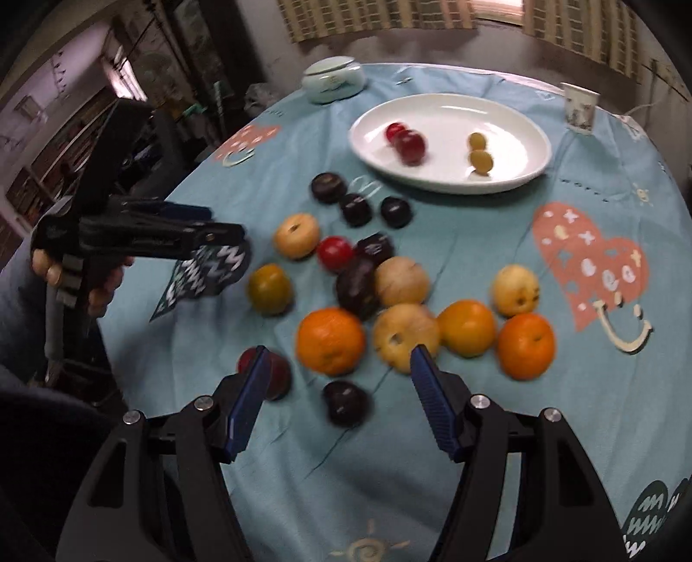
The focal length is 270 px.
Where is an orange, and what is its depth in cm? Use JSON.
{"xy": [330, 338], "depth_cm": 16.3}
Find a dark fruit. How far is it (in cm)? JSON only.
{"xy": [347, 400], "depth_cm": 15.4}
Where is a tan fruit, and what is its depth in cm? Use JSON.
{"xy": [405, 327], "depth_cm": 16.1}
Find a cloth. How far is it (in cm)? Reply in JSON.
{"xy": [315, 490], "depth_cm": 14.0}
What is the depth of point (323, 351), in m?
0.162
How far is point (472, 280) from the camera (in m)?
0.196
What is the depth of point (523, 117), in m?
0.251
